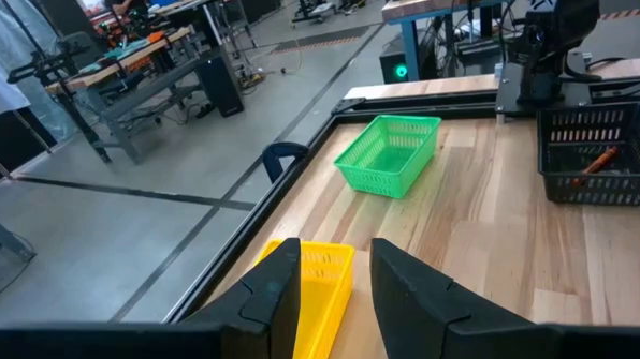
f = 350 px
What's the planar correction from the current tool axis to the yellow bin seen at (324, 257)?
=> It's 0.009 m to the right and 0.148 m down in the gripper's frame.
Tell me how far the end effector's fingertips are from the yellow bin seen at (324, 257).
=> Looks like 0.296 m.
